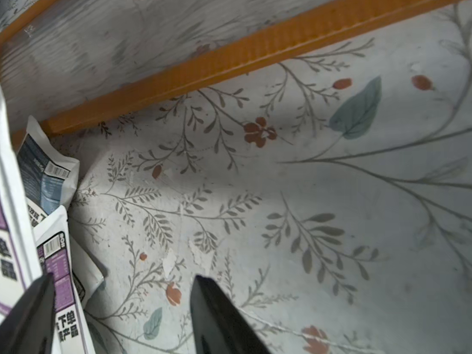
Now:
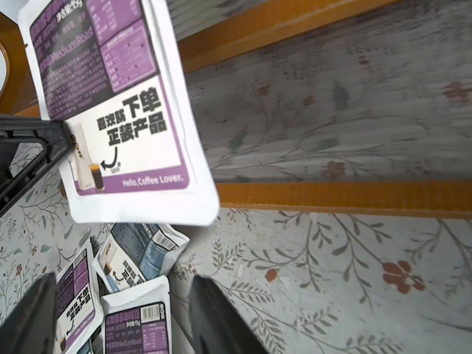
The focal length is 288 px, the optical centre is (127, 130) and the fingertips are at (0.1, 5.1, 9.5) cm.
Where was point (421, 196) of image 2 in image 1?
[263, 44]
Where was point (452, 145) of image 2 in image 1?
out of view
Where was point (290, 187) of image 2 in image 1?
[160, 76]
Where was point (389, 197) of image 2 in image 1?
[238, 55]
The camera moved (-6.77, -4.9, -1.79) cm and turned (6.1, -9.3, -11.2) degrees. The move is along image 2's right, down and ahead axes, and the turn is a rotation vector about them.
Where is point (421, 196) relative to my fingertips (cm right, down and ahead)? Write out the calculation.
Same point in image 1: (263, 44)
Lens distortion: small, but non-square pixels can throw off triangulation
Depth by eye ≈ 17.7 cm
Right of the camera ≈ 18.2 cm
Down from the camera ≈ 3.9 cm
From the fingertips = (right, down, depth) - fingertips = (18.2, 3.9, 17.7) - (0.1, 5.1, 9.5) = (18.1, -1.2, 8.2) cm
Between the fingers? no
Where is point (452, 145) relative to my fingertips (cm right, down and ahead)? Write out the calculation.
Same point in image 1: out of view, so can't triangulate
Depth by eye ≈ 19.5 cm
Right of the camera = (x - centre x) * depth / focal length = (452 - 127) * 19.5 / 288 = 22.0 cm
Down from the camera = (y - centre y) * depth / focal length = (145 - 130) * 19.5 / 288 = 1.0 cm
From the fingertips = (right, down, depth) - fingertips = (22.0, 1.0, 19.5) - (0.1, 5.1, 9.5) = (21.9, -4.1, 10.0) cm
Between the fingers? no
